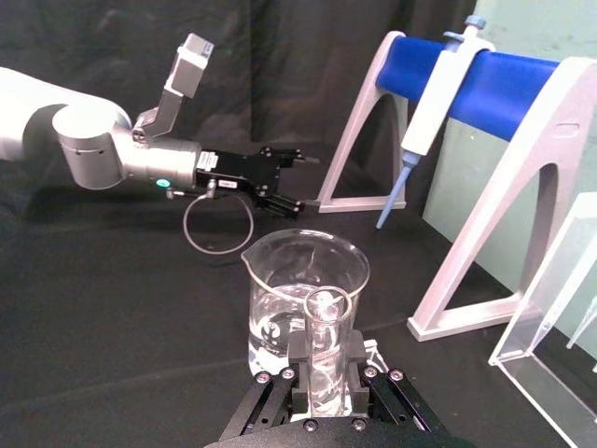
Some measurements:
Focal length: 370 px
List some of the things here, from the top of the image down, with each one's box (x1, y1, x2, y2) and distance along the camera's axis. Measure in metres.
- white blue pipette: [376, 16, 495, 229]; 0.355 m
- glass beaker: [242, 229, 370, 374]; 0.323 m

